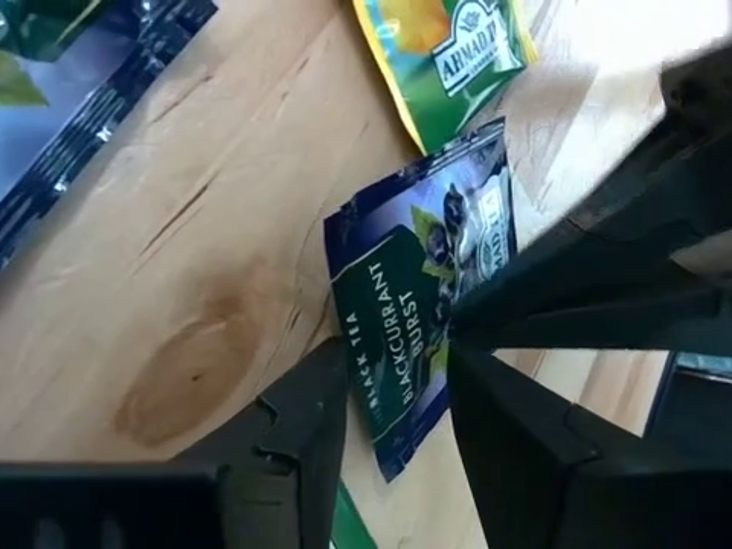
Query: How far must the fingertips go to be at the dark blue blackcurrant packet @ (421, 290) (mm)?
Result: About 17mm
